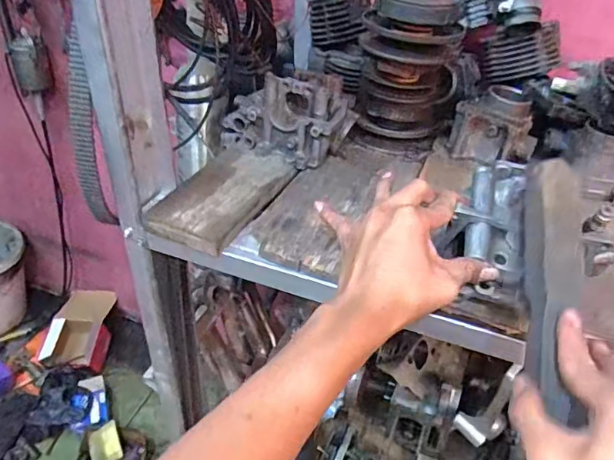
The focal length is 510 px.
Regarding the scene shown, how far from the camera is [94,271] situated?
167.9 cm

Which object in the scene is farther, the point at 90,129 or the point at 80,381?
the point at 80,381

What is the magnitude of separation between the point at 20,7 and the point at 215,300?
0.824m

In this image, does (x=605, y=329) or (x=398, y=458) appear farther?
(x=398, y=458)

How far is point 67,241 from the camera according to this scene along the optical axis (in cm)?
158.1

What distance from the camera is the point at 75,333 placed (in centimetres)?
164.0

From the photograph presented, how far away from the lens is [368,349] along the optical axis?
1.163 feet

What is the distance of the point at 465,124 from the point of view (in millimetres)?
714

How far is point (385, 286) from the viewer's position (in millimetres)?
370

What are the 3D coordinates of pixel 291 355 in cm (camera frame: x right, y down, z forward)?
(-1.1, 8.4, 34.1)

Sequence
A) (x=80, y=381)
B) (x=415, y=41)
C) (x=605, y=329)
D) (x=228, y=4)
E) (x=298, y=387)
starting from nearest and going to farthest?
(x=298, y=387) → (x=605, y=329) → (x=228, y=4) → (x=415, y=41) → (x=80, y=381)

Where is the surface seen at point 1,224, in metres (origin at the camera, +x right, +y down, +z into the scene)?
(-0.998, -0.019, 1.674)

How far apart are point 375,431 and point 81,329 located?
3.463ft

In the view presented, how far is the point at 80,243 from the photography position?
5.264 ft

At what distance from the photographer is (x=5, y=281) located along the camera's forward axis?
1.675 m

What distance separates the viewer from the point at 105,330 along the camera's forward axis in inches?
65.07

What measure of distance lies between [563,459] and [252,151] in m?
0.557

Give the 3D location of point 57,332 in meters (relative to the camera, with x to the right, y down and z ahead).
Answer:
(-0.798, 0.328, 1.634)

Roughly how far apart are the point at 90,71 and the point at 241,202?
0.216 m

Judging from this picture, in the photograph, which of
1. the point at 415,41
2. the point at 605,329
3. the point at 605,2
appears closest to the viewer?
the point at 605,329

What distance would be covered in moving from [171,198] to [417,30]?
1.337 ft

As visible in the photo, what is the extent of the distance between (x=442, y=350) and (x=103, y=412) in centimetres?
107.3

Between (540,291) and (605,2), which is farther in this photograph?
(605,2)
